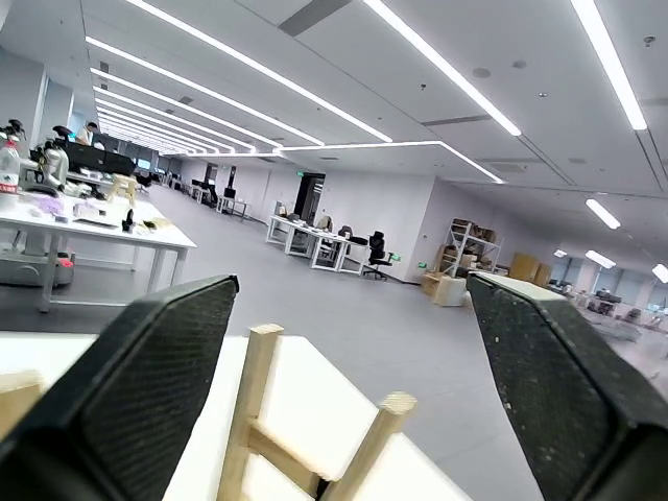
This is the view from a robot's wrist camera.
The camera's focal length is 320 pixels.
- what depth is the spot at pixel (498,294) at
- approximately 0.081 m
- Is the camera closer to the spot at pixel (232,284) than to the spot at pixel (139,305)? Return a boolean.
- false
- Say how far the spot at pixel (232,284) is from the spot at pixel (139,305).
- approximately 0.034 m
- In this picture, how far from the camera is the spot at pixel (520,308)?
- approximately 0.071 m
